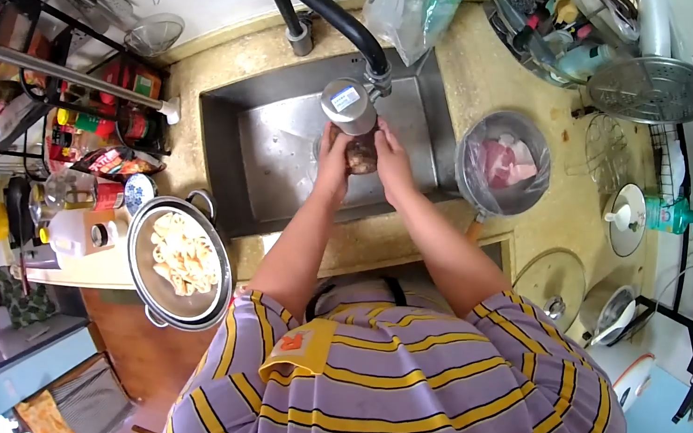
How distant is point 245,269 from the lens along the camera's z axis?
24.15 inches

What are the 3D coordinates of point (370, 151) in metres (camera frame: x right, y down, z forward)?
(0.042, -0.116, 0.508)

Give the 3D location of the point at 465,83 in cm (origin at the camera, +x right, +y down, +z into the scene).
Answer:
(25.9, -28.4, 54.1)

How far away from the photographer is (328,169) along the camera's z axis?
490 millimetres

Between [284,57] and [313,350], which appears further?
[284,57]

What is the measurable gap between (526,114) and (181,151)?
0.814 m

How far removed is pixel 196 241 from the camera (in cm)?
57.9

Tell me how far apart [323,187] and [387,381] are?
0.334m

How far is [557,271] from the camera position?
581mm

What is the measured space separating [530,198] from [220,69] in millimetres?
757

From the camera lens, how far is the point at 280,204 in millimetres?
861

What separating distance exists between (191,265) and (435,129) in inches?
27.67

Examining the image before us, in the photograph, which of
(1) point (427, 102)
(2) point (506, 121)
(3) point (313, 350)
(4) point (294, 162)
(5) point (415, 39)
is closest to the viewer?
(3) point (313, 350)

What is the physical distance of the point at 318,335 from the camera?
0.280 meters

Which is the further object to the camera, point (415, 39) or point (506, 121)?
point (506, 121)

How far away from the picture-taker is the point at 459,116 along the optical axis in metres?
0.547

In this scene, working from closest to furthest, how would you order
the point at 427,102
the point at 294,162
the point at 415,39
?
the point at 415,39, the point at 427,102, the point at 294,162

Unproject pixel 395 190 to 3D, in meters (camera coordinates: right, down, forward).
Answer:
(0.080, -0.042, 0.469)

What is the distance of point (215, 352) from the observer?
275mm

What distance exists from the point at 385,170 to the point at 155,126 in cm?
55.5

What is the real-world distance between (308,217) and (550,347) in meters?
0.379

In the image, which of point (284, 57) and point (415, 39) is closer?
point (415, 39)

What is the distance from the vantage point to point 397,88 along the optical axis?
2.511ft
